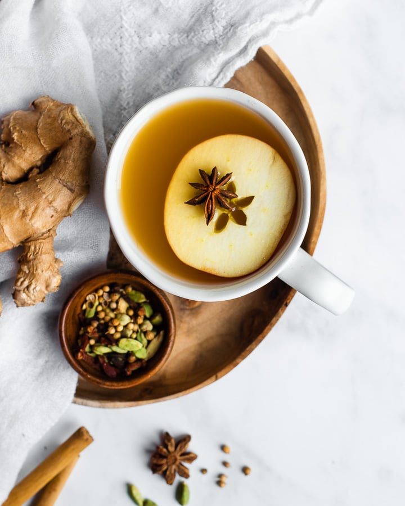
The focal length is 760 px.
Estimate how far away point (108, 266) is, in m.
0.390
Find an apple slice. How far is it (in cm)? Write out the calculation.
Pixel: (227, 225)
Edge pixels: (200, 269), (261, 141)
Apparent size = √((261 − 200)² + (269 − 141)²) = 142 px
Actual size ≈ 6.2 cm
Depth = focal length × actual size / apparent size = 760 × 6.2 / 142 = 33.2 cm
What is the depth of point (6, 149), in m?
0.354
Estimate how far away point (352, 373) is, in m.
0.433
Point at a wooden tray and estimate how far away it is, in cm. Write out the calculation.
Pixel: (245, 314)
Edge pixels: (169, 398), (301, 91)
Apparent size = √((301 − 169)² + (398 − 91)²) = 334 px
Actual size ≈ 17.3 cm
Depth = focal length × actual size / apparent size = 760 × 17.3 / 334 = 39.4 cm
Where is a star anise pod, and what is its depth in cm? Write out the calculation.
Pixel: (212, 193)
Edge pixels: (207, 224), (214, 167)
Apparent size = √((214 − 207)² + (224 − 167)²) = 57 px
Actual size ≈ 2.5 cm
Depth = focal length × actual size / apparent size = 760 × 2.5 / 57 = 33.3 cm
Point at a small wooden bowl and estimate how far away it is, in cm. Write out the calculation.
Pixel: (75, 325)
Edge pixels: (59, 334), (174, 322)
Apparent size = √((174 − 59)² + (334 − 322)²) = 116 px
Actual size ≈ 5.8 cm
Depth = focal length × actual size / apparent size = 760 × 5.8 / 116 = 38.0 cm
